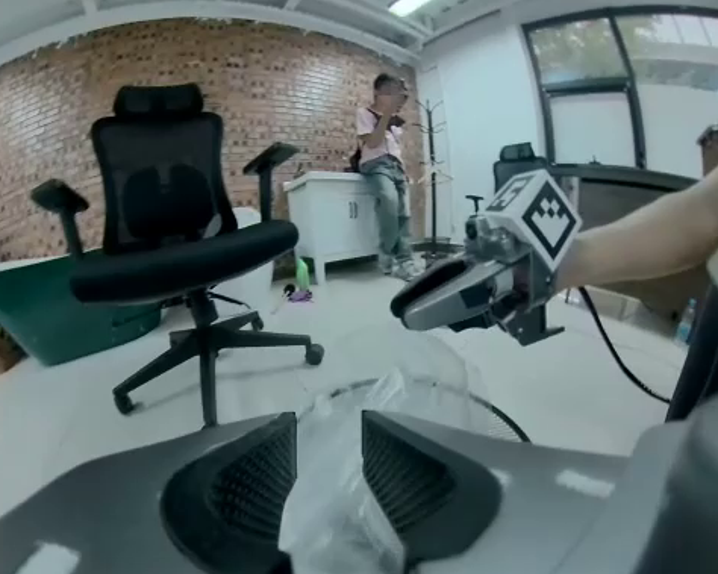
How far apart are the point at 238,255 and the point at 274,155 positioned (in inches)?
13.43

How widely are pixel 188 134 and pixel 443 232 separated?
2595 mm

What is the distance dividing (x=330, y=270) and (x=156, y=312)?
1465 mm

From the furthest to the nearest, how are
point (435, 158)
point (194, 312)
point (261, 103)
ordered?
point (435, 158) → point (261, 103) → point (194, 312)

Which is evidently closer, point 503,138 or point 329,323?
point 329,323

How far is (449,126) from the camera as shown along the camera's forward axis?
2.32m

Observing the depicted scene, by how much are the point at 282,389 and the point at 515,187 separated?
68.5 cm

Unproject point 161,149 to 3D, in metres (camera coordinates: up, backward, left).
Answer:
(0.526, -0.597, 0.699)

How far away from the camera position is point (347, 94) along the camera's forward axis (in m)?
1.99

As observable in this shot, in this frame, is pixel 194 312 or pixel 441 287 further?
pixel 194 312

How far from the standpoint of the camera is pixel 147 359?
73.4 centimetres

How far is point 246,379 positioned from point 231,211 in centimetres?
62.3

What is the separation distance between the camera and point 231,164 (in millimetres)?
1521

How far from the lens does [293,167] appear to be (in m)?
1.83

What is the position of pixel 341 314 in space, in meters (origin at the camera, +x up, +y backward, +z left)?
(-0.137, -1.143, 0.087)

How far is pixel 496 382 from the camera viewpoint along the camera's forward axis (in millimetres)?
593

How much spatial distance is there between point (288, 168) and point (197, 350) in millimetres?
1736

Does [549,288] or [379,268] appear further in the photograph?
[379,268]

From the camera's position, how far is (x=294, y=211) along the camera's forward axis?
1801 millimetres

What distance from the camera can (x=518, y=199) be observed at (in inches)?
7.10

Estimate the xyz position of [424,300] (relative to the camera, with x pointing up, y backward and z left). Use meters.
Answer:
(-0.012, -0.208, -0.061)

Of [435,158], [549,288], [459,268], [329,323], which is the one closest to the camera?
[549,288]

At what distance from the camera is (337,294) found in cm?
144.8
